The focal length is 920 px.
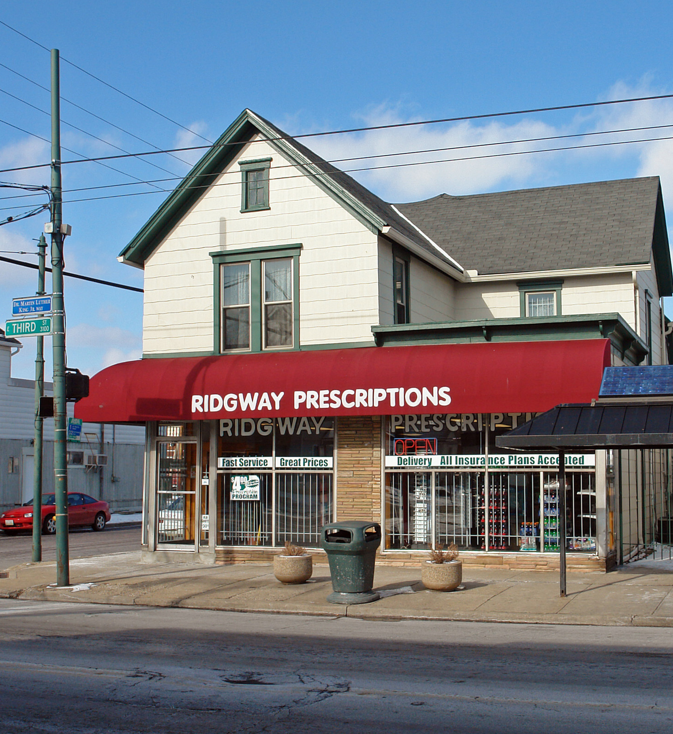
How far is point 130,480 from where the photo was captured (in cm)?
4601

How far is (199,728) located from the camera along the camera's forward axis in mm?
7145

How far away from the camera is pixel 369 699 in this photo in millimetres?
7965

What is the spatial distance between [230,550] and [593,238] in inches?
459

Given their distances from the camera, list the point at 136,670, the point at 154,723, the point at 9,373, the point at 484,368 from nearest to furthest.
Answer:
the point at 154,723
the point at 136,670
the point at 484,368
the point at 9,373

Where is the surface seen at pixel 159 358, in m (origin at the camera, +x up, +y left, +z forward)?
(0.19, 3.90, 20.36)

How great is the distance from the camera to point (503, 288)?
22.9m

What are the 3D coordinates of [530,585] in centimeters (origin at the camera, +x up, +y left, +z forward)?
(-357, -319, 1500)

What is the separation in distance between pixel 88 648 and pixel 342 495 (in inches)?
324

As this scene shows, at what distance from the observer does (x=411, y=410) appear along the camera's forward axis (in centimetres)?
1686

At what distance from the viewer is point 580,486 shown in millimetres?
16597

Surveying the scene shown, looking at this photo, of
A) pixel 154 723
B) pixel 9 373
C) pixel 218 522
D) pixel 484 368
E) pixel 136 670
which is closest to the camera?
pixel 154 723

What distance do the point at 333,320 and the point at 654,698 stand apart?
12131 millimetres

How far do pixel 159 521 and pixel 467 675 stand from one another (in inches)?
486

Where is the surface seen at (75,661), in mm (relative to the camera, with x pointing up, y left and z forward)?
(-3129, 2779, 9892)

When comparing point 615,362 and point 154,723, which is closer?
point 154,723

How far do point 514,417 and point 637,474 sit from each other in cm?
430

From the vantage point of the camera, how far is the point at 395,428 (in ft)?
59.7

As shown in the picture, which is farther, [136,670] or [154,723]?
[136,670]

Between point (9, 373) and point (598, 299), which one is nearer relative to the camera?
point (598, 299)

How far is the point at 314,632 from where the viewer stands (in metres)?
11.7

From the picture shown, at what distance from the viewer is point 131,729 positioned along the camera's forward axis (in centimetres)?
715

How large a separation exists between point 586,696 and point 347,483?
10614mm
